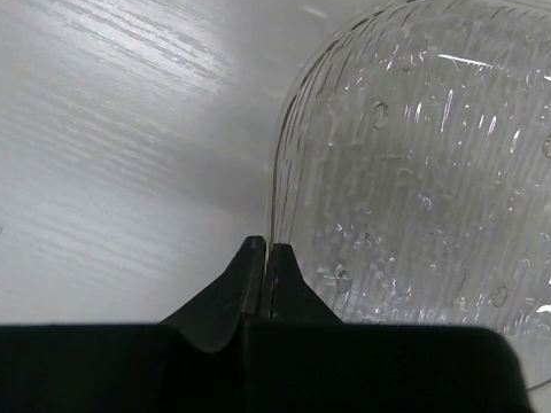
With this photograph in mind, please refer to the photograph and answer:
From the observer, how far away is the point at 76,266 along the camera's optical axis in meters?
0.169

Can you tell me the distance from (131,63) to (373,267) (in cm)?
11.2

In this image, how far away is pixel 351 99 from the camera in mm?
150

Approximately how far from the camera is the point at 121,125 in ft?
0.498

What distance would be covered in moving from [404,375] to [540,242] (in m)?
0.163

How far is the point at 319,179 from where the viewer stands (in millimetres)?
160

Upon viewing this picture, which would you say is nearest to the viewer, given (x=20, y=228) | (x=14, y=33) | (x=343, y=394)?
(x=343, y=394)

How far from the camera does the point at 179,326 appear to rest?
0.253ft

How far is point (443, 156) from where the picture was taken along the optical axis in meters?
0.156

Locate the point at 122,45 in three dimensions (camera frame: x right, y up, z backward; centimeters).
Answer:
(-4.9, 5.1, -14.3)

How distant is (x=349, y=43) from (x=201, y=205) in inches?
2.96

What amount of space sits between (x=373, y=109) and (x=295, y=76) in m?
0.029

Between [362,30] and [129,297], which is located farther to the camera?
[129,297]

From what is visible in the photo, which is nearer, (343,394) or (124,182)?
(343,394)

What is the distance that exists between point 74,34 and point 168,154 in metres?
0.047

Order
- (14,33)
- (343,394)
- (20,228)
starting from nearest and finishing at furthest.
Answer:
(343,394)
(14,33)
(20,228)

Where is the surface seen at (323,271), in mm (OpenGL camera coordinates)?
(18, -25, -172)

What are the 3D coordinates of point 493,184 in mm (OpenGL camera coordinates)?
(78, 8, -159)

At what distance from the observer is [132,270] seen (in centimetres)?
17.0

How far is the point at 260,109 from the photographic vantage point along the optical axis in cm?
15.2

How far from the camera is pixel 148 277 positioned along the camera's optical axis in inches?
6.74

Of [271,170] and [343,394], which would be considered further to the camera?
[271,170]
